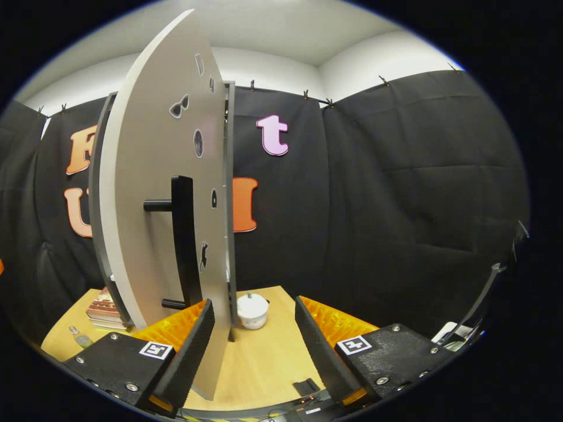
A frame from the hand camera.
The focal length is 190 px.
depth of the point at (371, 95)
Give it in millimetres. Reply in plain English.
Approximately 853 mm.
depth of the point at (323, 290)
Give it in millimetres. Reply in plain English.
Approximately 1264 mm.
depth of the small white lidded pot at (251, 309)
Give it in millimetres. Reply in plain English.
Approximately 626 mm.
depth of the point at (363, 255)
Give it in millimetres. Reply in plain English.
Approximately 1012 mm.
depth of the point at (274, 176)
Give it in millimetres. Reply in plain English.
Approximately 1096 mm.
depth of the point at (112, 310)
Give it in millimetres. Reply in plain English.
Approximately 395 mm.
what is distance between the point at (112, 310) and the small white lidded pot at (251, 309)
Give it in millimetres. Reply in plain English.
roughly 574 mm
